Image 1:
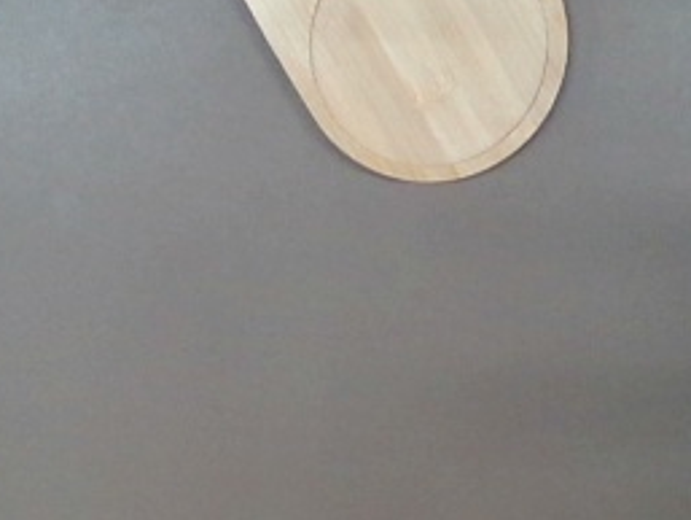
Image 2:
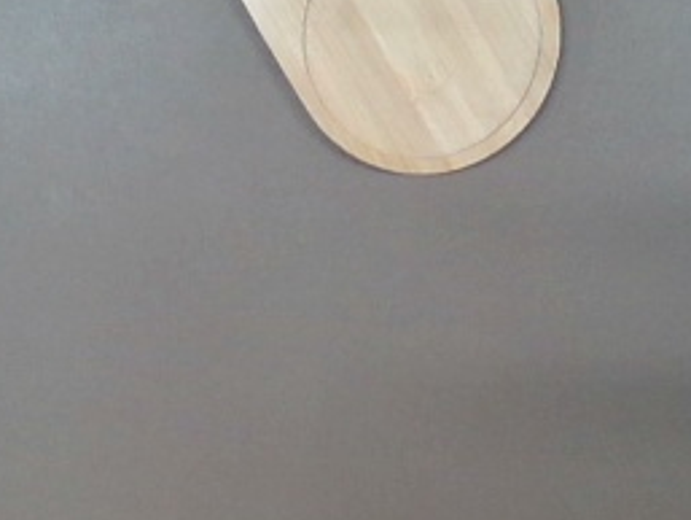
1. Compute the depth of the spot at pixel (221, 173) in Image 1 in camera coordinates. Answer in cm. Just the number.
54.8
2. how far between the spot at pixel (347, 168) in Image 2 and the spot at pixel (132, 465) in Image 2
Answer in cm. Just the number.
20.2
